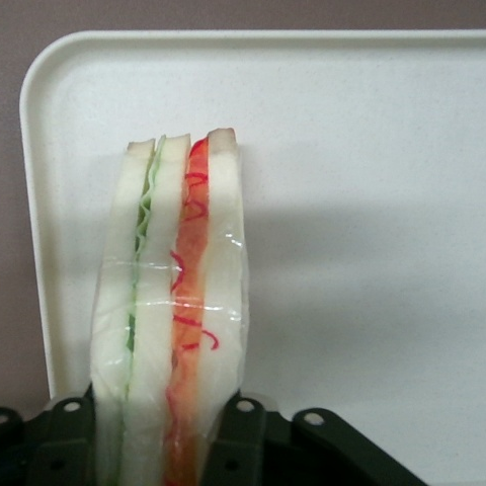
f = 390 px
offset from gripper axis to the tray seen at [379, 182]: Right: 4.0 inches and up: 3.1 inches
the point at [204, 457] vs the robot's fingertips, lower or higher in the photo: Lower
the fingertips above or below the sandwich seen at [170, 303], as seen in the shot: Below
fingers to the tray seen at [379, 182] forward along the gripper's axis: 1.9 inches
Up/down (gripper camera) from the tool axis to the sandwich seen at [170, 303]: Up
